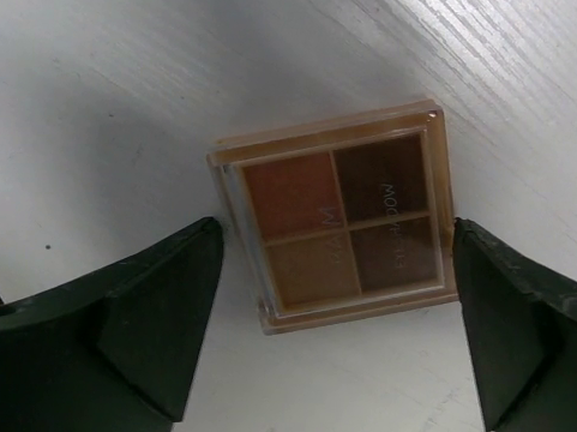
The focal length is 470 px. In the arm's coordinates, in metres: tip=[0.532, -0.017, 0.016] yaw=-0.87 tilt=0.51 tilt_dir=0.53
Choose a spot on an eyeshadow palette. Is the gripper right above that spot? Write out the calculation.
Eyeshadow palette: pixel (338, 203)
Where the gripper would land: (335, 230)
Gap right in the image: about 0.001 m
Gap up in the image: about 0.011 m
Image right, in the arm's axes = (cos(yaw), sin(yaw)) = (cos(-0.87), sin(-0.87)) = (0.645, -0.764)
Image up, in the arm's axes = (-sin(yaw), cos(yaw)) = (0.764, 0.645)
Move = gap right * image right + gap up * image up = 0.001 * (0.645, -0.764) + 0.011 * (0.764, 0.645) = (0.009, 0.006) m
Goal = tip + move = (0.532, -0.017) + (0.009, 0.006) = (0.541, -0.011) m
Length of the move = sqrt(0.009^2 + 0.006^2) = 0.011 m
Lined up (within 0.02 m)? 0.011 < 0.02, so yes
